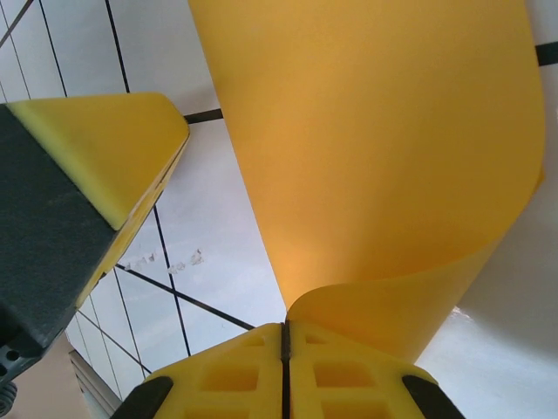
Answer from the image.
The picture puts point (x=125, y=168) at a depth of nine centimetres.
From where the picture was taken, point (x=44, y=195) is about eight centimetres away.
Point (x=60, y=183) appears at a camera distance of eight centimetres.
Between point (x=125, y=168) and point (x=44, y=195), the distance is two centimetres.
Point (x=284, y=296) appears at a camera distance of fourteen centimetres.
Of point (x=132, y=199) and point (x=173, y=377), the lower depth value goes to point (x=173, y=377).
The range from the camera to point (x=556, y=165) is seven centimetres.
